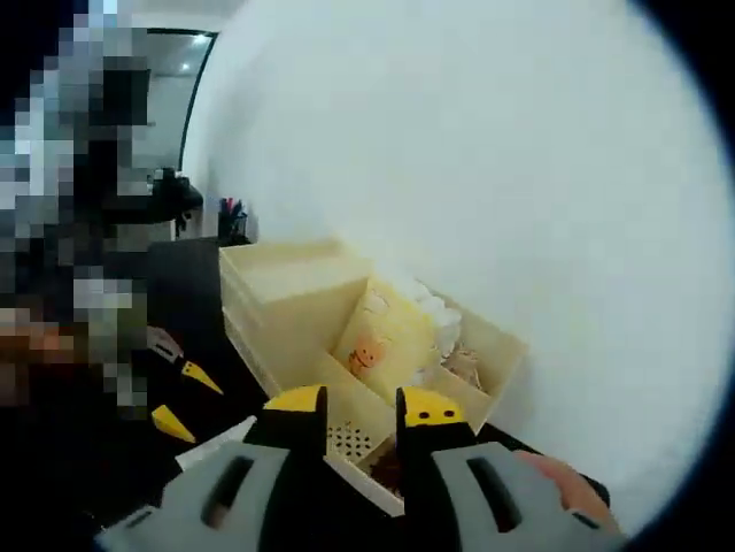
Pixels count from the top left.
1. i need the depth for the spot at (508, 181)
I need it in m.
I'd estimate 0.238 m.
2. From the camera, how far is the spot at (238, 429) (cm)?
That's 19.0 cm.
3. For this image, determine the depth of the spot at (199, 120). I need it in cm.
Around 119.3 cm.
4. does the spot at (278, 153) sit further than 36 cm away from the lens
yes
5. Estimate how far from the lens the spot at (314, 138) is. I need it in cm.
Around 43.8 cm.
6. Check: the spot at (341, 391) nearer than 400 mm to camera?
yes
